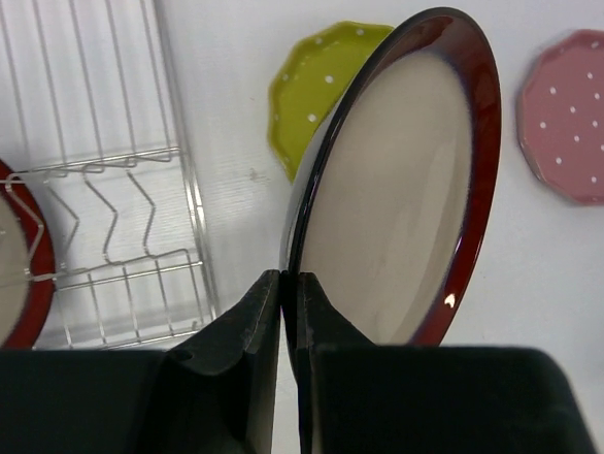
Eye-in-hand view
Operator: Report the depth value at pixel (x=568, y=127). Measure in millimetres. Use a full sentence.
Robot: From where the picture was taken, pixel (x=568, y=127) is about 448 mm away.
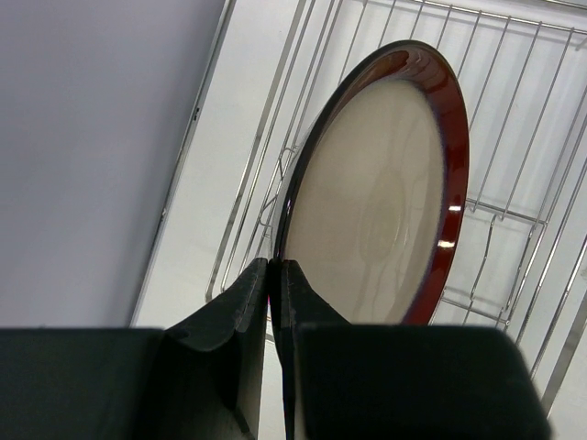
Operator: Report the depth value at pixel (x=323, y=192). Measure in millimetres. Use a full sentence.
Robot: From where the picture was taken, pixel (x=323, y=192) is about 174 mm away.
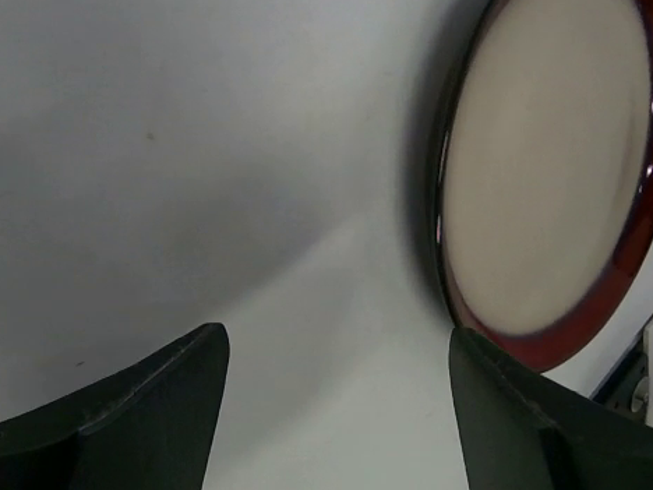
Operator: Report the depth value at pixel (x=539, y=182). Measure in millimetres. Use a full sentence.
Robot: From where the picture was taken, pixel (x=539, y=182) is about 256 mm away.
